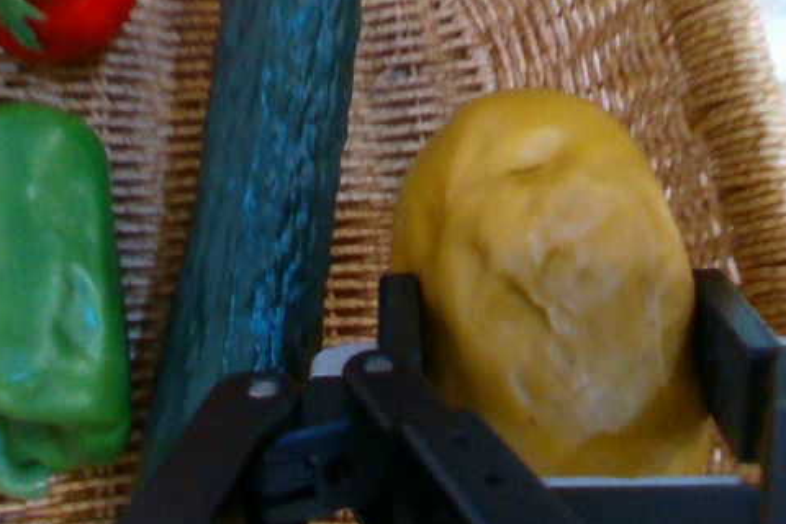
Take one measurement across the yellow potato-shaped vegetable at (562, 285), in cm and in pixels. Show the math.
True span ~ 4.6 cm
Opposite edges: (425, 301), (690, 272)
Span in pixels = sqrt((690 - 425)**2 + (301 - 272)**2) = 267 px
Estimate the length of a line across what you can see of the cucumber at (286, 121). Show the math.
True span ~ 3.5 cm
Opposite edges: (209, 108), (346, 132)
Span in pixels = sqrt((346 - 209)**2 + (132 - 108)**2) = 139 px
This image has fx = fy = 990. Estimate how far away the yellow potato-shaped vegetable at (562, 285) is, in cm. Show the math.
Depth = focal length * true span / span in pixels = 990 * 4.6 / 267 = 17.1 cm
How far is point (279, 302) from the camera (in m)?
0.23
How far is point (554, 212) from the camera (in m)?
0.16
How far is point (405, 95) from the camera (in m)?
0.30
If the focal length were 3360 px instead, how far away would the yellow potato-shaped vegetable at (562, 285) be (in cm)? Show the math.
Depth = focal length * true span / span in pixels = 3360 * 4.6 / 267 = 57.9 cm
